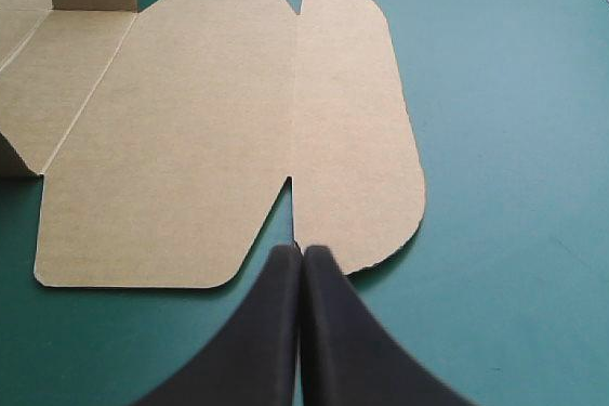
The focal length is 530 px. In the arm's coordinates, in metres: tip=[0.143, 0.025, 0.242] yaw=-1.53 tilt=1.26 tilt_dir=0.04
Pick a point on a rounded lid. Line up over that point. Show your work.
Rounded lid: pixel (220, 114)
Going straight down, the gripper lands: below the picture
Offset right in the picture ~ -0.062 m
Offset up in the picture ~ 0.291 m
Picture right, in the arm's axes = (cos(yaw), sin(yaw)) = (cos(-1.53), sin(-1.53)) = (0.041, -0.999)
Picture up, in the arm's axes = (-sin(yaw), cos(yaw)) = (0.999, 0.041)
Move = offset right * picture right + offset up * picture up = -0.062 * (0.041, -0.999) + 0.291 * (0.999, 0.041) = (0.288, 0.074) m
New position = tip + move = (0.143, 0.025) + (0.288, 0.074) = (0.431, 0.099) m
Distance to move = sqrt(0.288**2 + 0.074**2) = 0.297 m
Lined up before the move (within 0.02 m)? 0.297 >= 0.02, so no
